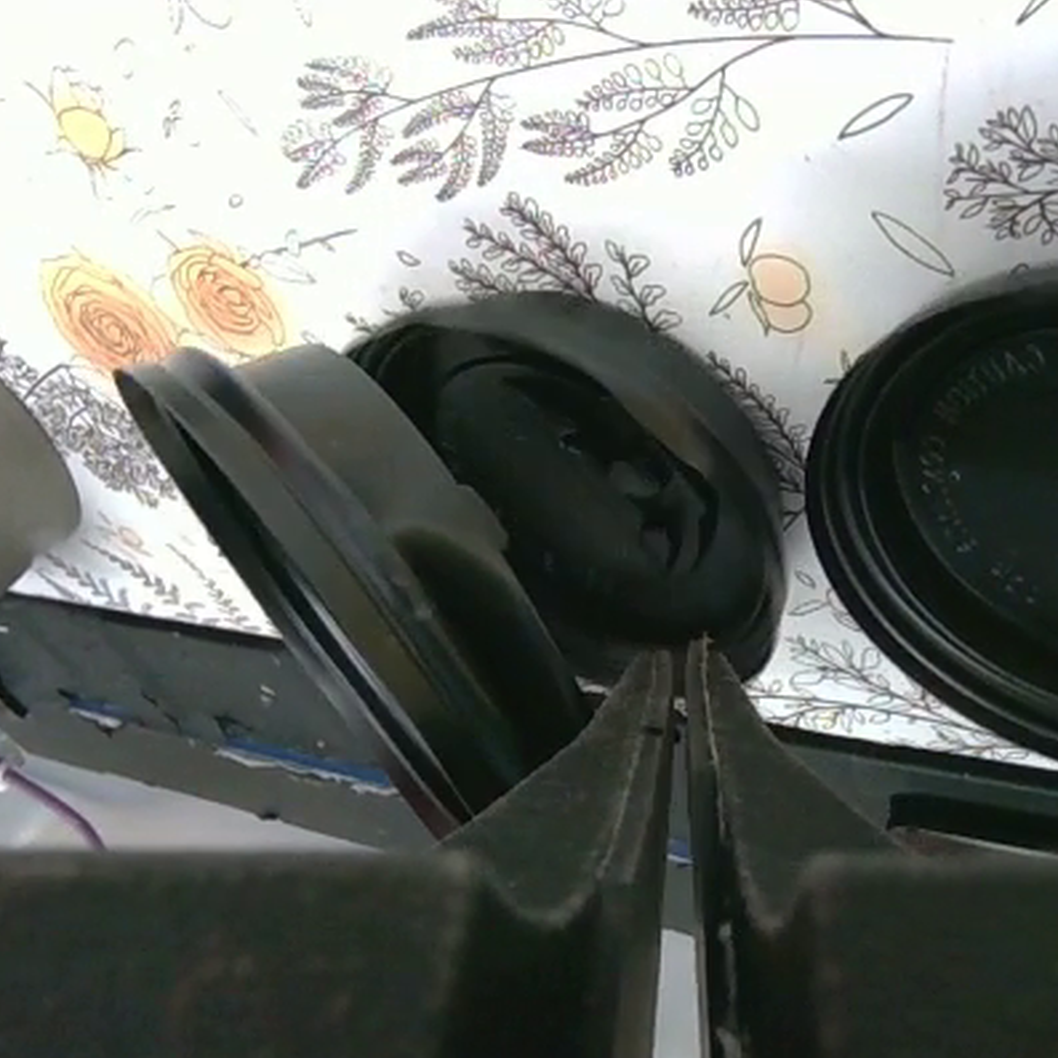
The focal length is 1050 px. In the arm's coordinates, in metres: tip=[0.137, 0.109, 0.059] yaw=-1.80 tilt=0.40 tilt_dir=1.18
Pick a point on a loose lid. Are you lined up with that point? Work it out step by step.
Loose lid: at (342, 579)
Going straight down, the gripper lands at: (777, 485)
Offset right in the image ≈ -0.038 m
Offset up in the image ≈ 0.022 m (as if seen from straight overhead; perspective puts the point's pixel below the landing spot)
Image right, in the arm's axes = (cos(yaw), sin(yaw)) = (cos(-1.80), sin(-1.80)) = (-0.227, -0.974)
Image up, in the arm's axes = (-sin(yaw), cos(yaw)) = (0.974, -0.227)
Move = offset right × image right + offset up × image up = -0.038 × (-0.227, -0.974) + 0.022 × (0.974, -0.227) = (0.030, 0.032) m
Goal = tip + move = (0.137, 0.109) + (0.030, 0.032) = (0.167, 0.141) m
Distance to move = √(0.030² + 0.032²) = 0.044 m
Lined up (within 0.02 m)? 0.044 ≥ 0.02, so no
